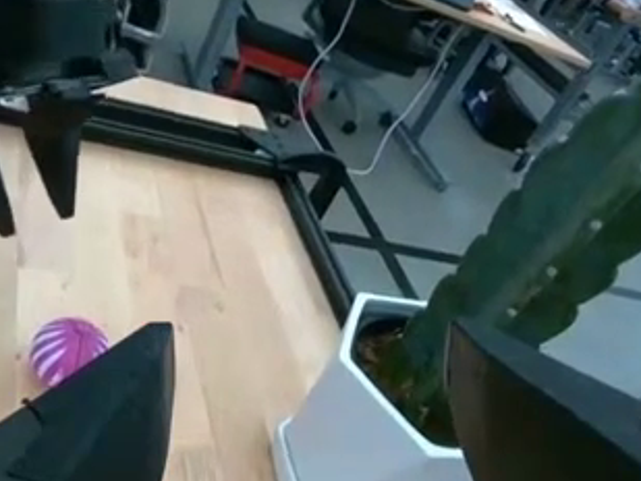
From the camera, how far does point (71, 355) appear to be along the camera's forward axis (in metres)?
0.436

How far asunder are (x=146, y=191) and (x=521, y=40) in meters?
2.718

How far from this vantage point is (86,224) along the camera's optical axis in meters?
0.599

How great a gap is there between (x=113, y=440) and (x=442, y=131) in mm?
4134

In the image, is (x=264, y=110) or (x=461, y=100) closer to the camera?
(x=264, y=110)

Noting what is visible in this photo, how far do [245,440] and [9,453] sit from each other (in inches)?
17.96

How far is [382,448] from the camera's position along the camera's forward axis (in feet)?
1.298

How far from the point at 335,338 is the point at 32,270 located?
28.2 centimetres

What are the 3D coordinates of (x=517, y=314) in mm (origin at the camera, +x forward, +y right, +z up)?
(375, 104, -40)

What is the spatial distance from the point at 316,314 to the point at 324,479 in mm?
234

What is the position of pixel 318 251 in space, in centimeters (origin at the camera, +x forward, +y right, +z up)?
(72.1, -0.5, -1.2)

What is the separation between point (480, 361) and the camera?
9.4 cm

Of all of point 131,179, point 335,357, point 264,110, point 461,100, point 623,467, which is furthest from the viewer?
point 461,100

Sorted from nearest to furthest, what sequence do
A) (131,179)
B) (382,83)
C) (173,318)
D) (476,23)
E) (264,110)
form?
(173,318)
(131,179)
(476,23)
(264,110)
(382,83)

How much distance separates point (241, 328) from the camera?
0.590 metres

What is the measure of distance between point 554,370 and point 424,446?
307 mm

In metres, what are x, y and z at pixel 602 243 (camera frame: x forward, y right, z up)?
(0.352, 0.139, -0.002)

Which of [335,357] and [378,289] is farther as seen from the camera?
[378,289]

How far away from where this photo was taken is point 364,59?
3.282 m

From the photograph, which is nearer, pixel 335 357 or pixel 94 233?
pixel 335 357

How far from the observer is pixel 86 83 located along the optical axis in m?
0.397

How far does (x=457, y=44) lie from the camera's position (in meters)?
3.556

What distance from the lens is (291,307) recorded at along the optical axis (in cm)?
64.7
